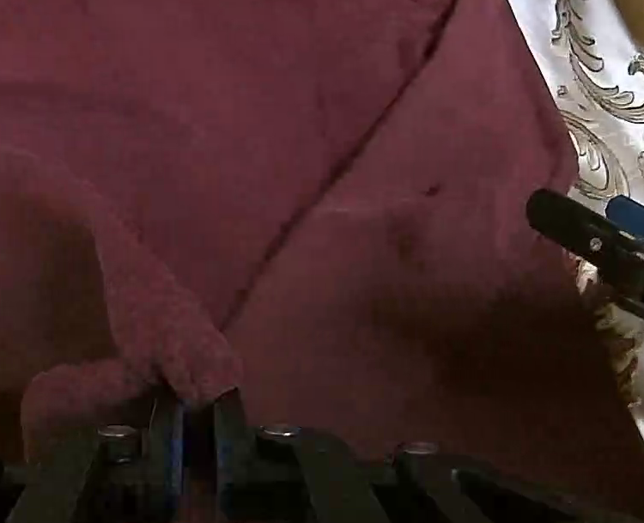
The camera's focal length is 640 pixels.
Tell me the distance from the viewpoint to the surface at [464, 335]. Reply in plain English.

The surface at [464, 335] sits about 0.322 m away.

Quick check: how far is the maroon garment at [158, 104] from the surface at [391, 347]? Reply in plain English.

About 0.170 m apart.

